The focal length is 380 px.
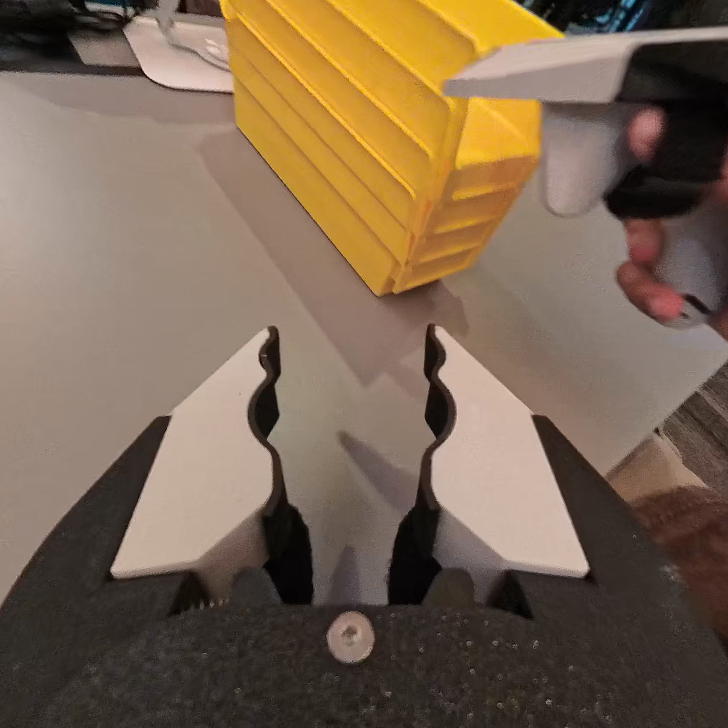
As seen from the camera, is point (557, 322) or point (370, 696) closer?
point (370, 696)

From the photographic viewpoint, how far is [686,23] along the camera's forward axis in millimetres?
1596

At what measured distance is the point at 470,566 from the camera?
0.067m

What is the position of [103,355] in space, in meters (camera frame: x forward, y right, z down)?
(0.235, -0.162, -0.004)

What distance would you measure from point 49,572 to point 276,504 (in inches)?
1.41

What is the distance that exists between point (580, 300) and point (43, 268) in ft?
1.558

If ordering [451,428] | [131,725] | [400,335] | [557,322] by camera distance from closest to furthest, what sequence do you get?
1. [131,725]
2. [451,428]
3. [400,335]
4. [557,322]

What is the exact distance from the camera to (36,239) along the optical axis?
26.8 cm

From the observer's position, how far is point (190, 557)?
61mm

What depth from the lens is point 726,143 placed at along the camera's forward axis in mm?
137

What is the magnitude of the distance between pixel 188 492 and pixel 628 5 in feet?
17.457

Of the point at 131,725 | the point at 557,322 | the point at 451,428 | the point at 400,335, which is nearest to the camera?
the point at 131,725

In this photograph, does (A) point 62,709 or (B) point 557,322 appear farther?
(B) point 557,322

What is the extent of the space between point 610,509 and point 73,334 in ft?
0.935

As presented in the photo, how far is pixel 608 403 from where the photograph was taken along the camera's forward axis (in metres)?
0.338

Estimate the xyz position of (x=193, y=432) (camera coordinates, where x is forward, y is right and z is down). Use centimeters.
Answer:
(8.6, -3.9, 1.6)

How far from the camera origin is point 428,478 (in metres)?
0.076

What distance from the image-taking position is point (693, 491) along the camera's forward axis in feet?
1.070

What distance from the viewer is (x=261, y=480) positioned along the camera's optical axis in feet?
0.248

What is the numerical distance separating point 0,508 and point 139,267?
0.562ft

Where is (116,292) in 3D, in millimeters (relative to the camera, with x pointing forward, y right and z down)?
(262, -171, -48)

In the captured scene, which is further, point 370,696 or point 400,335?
point 400,335

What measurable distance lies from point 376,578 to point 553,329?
0.284 metres
